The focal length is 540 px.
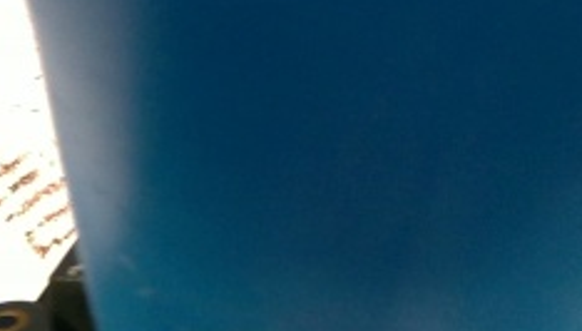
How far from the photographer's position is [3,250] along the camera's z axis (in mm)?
177

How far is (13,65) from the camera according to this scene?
255 millimetres

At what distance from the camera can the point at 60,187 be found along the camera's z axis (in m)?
0.200

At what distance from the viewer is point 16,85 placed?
24.3 cm

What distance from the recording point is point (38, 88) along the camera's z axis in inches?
9.58

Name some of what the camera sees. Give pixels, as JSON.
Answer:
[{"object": "bottle", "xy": [369, 145]}]

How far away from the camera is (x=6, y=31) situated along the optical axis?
27.7cm

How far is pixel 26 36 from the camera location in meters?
0.274
